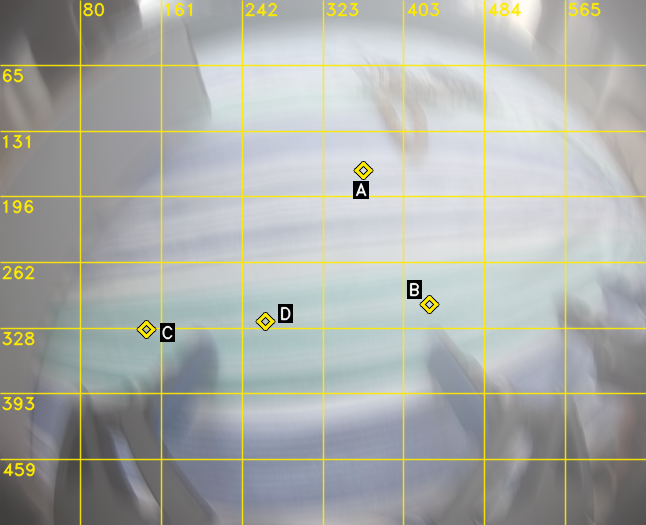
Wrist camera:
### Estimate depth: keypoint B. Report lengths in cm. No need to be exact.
12 centimetres

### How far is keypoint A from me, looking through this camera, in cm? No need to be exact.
15 centimetres

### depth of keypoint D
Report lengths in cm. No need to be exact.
11 centimetres

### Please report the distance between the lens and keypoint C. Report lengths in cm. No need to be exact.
11 centimetres

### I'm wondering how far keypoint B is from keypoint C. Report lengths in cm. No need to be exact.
15 centimetres

